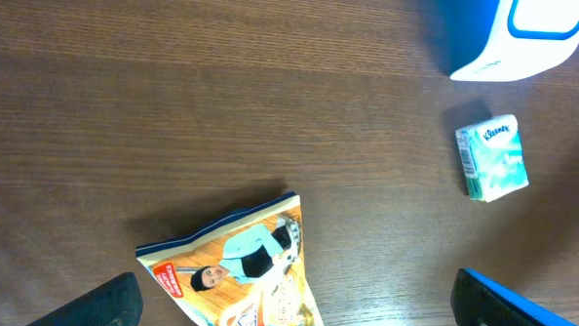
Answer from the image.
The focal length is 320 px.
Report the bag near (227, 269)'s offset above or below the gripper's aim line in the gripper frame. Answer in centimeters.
It's 10.0 centimeters down.

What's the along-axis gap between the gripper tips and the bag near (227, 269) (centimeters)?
Estimated 11.7 centimeters.

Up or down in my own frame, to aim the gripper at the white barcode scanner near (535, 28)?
It's up.

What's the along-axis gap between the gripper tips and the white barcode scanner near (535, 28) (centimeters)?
Estimated 20.5 centimeters.

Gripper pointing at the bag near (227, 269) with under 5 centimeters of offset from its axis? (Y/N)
N.

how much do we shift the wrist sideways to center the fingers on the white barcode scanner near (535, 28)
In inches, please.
Just about 7.4 inches to the right.

